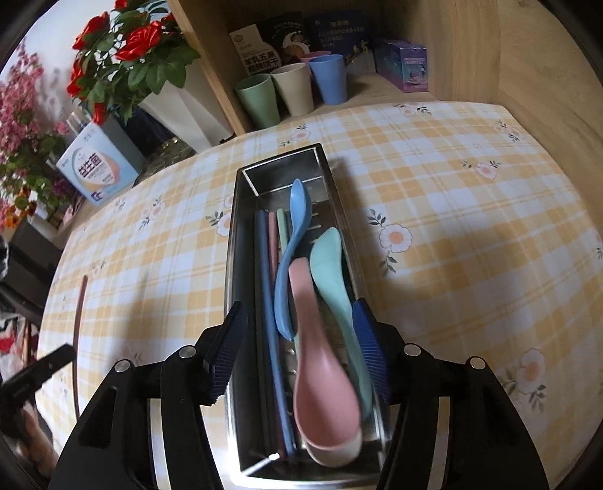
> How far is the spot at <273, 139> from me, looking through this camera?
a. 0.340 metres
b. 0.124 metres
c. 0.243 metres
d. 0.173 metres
a.
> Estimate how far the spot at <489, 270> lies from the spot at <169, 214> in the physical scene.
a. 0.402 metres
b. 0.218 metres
a.
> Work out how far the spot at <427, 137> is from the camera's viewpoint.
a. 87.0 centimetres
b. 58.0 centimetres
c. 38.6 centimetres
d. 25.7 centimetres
d.
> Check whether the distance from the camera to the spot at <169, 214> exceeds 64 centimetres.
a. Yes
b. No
b.
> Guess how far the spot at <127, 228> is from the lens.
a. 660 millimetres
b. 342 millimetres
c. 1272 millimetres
b.
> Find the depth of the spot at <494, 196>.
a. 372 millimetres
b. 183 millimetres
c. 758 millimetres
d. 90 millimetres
b.
